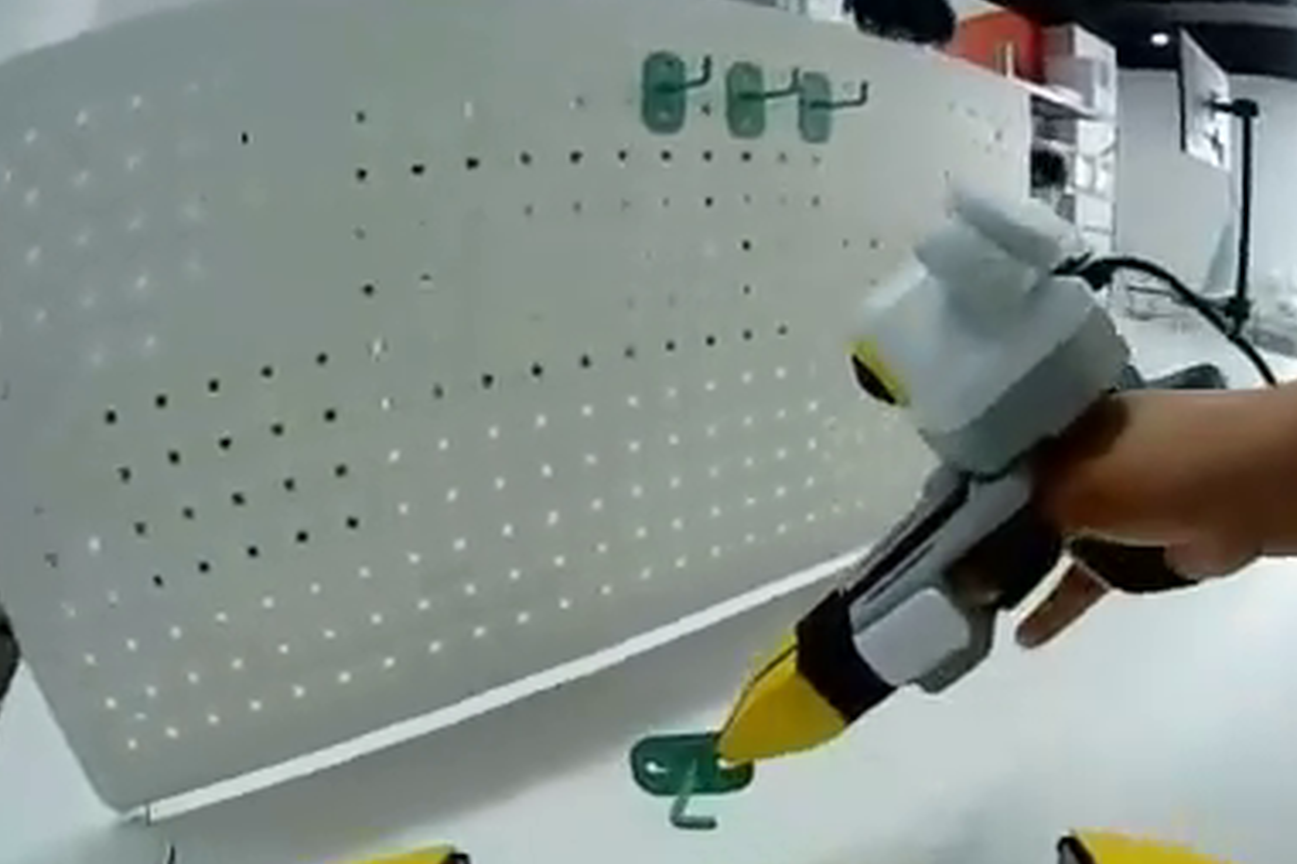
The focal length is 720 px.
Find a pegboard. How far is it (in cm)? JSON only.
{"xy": [387, 380], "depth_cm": 29.2}
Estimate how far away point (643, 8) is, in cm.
29.6
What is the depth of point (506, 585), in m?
0.363
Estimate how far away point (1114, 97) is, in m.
4.020
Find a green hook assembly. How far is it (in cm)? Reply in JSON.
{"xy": [677, 770], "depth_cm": 24.4}
